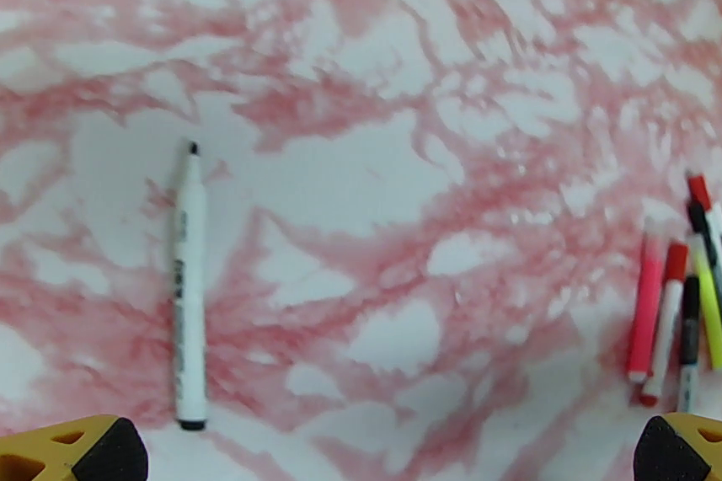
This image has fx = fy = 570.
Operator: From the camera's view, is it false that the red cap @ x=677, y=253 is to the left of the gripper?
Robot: Yes.
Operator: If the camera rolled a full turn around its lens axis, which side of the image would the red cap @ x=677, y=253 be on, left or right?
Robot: Right.
